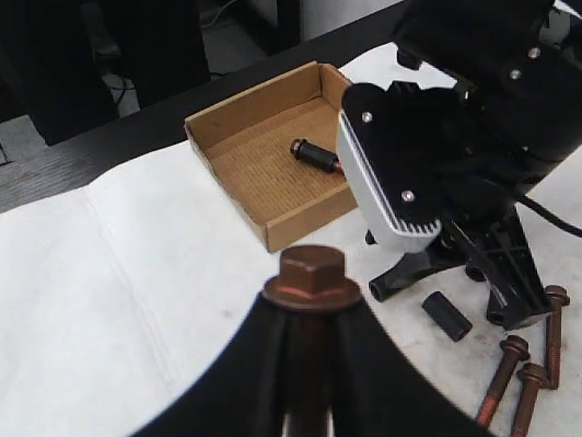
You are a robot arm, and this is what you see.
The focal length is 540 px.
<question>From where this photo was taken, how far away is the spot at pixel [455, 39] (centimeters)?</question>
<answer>22.5 cm</answer>
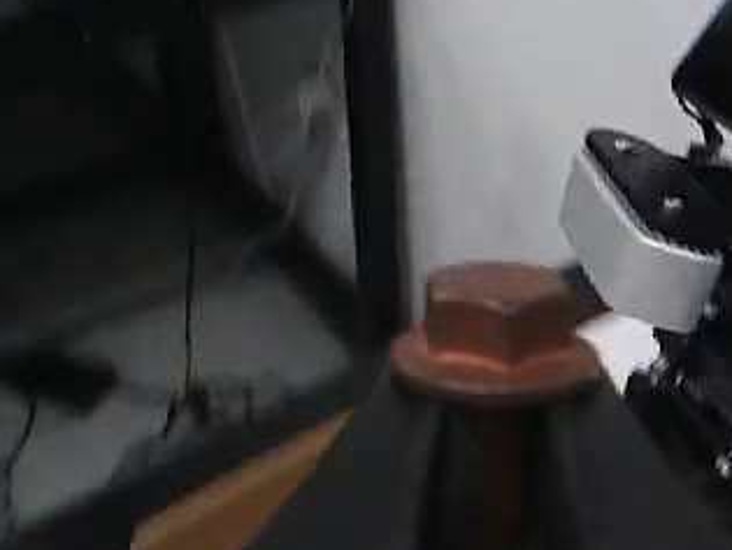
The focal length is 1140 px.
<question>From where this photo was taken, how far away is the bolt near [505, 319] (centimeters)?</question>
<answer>10.6 cm</answer>
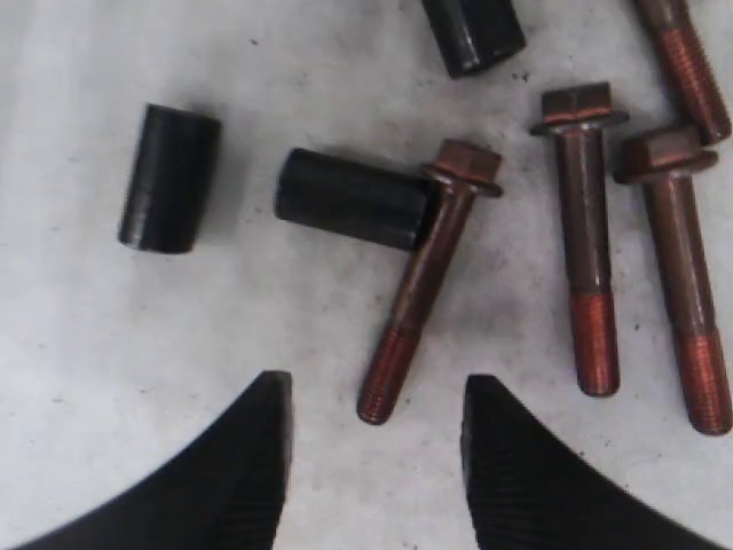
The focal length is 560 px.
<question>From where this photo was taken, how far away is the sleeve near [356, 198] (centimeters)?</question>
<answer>12.7 cm</answer>
